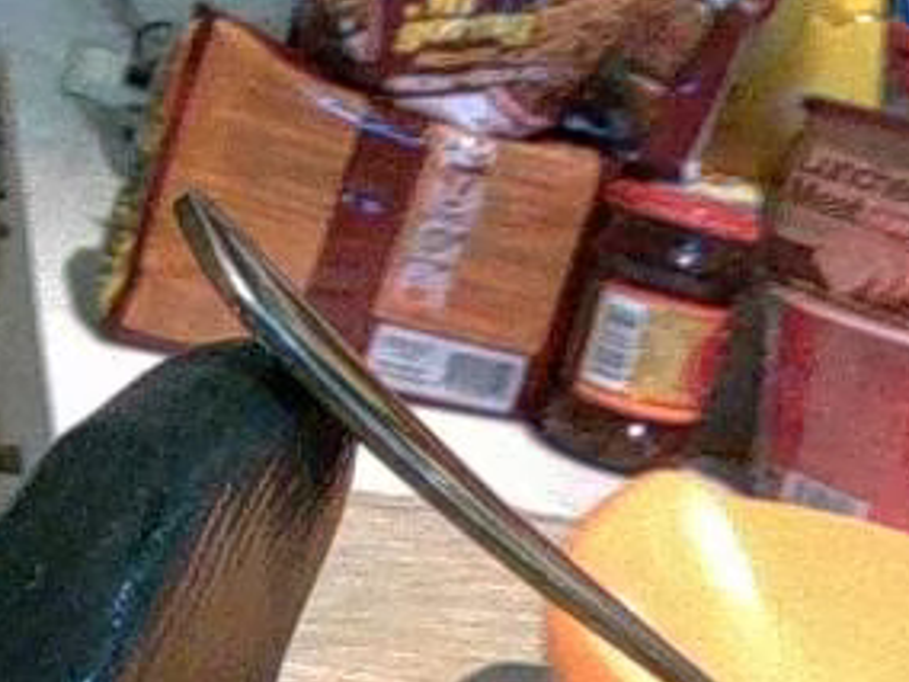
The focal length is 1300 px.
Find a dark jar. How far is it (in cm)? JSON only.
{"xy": [673, 254], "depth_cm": 49.1}
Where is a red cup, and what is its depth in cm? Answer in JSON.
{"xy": [888, 424], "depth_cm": 47.4}
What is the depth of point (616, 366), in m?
0.492
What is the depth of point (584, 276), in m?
0.520
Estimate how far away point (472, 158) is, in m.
0.491
